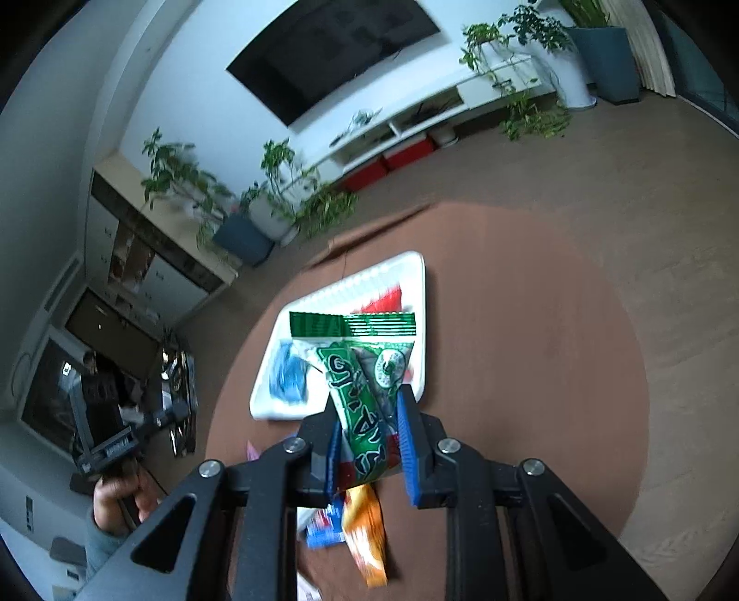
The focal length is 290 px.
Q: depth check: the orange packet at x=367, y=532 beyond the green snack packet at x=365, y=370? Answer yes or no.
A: yes
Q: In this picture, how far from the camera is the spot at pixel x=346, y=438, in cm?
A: approximately 9.3 centimetres
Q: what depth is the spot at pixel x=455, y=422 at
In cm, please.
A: approximately 22.1 centimetres
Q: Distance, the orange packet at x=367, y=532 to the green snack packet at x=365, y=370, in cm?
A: approximately 18.1 centimetres
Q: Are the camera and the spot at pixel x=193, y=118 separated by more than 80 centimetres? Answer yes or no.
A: yes
